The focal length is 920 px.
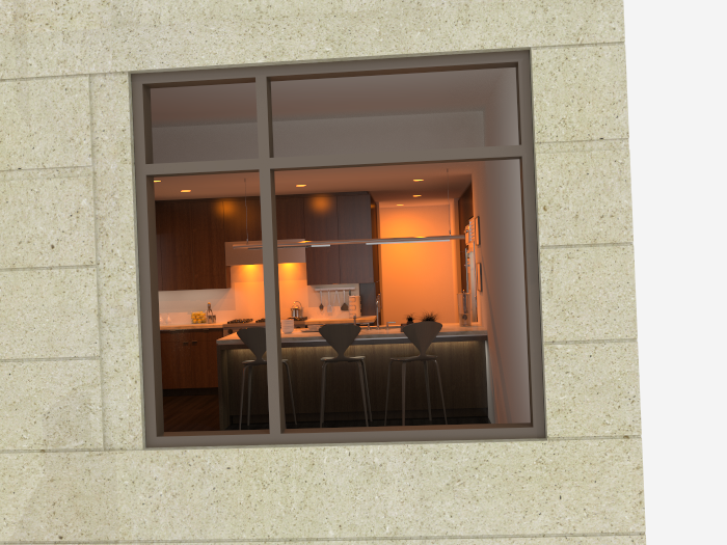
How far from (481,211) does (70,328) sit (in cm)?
493

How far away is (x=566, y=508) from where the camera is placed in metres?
5.15

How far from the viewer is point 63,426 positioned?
17.6 ft

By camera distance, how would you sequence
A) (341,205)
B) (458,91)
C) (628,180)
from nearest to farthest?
(628,180) → (458,91) → (341,205)

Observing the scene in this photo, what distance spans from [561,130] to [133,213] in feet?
8.17

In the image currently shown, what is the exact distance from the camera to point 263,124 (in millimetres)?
5333

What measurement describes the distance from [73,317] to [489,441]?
251 cm

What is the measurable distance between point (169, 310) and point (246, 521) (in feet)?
25.2

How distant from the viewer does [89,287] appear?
5345 millimetres

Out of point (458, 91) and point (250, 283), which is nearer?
point (458, 91)

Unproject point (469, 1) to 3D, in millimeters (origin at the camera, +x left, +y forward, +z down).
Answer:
(-597, 5154, -1520)

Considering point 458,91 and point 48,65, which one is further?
point 458,91

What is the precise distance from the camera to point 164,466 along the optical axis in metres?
5.32

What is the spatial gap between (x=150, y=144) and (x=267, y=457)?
1972mm

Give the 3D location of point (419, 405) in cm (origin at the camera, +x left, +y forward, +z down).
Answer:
(-57, 948, 136)

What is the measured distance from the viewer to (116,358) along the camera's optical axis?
5.36 metres

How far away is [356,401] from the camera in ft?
31.2

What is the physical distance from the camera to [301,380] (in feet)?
31.3

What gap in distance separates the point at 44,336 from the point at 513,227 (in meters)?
3.18

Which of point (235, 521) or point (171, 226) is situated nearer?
point (235, 521)

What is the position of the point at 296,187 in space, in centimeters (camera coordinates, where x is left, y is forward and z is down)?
(82, 1120, -104)

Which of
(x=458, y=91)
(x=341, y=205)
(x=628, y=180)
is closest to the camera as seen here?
(x=628, y=180)

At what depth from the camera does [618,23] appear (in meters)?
5.11
